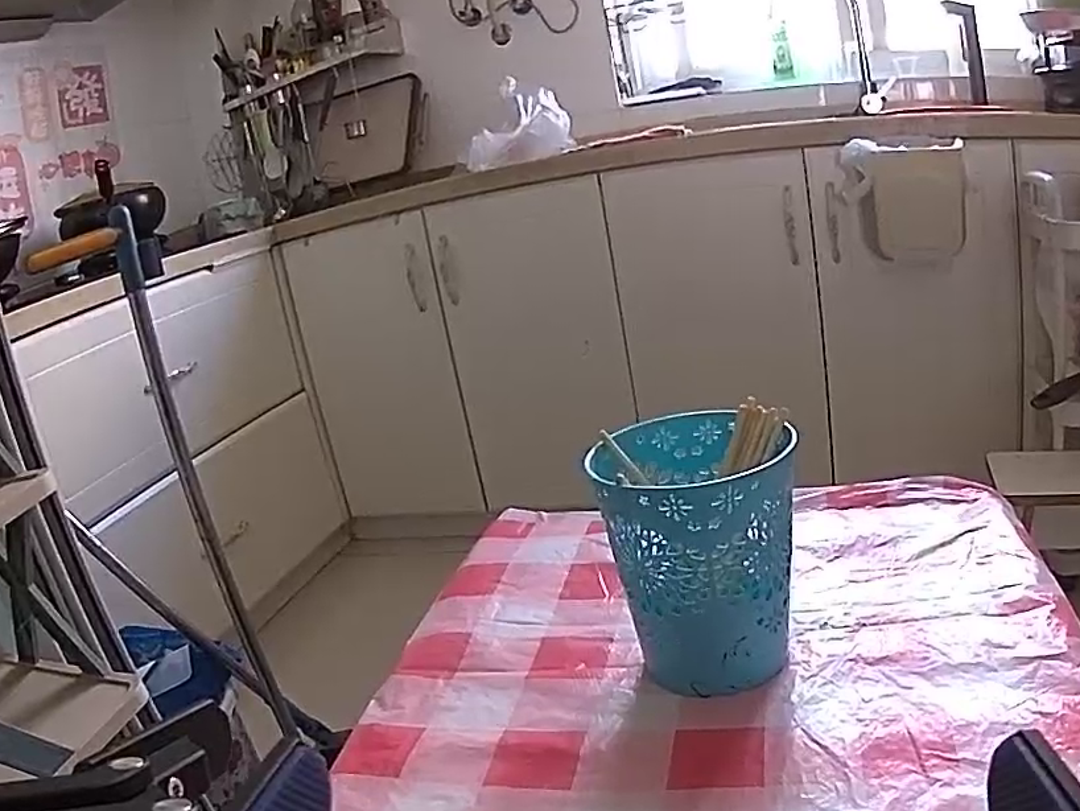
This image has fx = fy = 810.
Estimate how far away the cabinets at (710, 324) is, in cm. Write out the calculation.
Physical size ≈ 36.2 cm
Edge pixels: (626, 334), (819, 313)
Apparent size = √((819 - 626)² + (334 - 313)²) = 194 px
Depth = focal length · physical size / apparent size = 810 · 36.2 / 194 = 151.1 cm
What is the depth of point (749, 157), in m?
1.315
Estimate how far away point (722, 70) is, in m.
1.765
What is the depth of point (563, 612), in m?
0.650
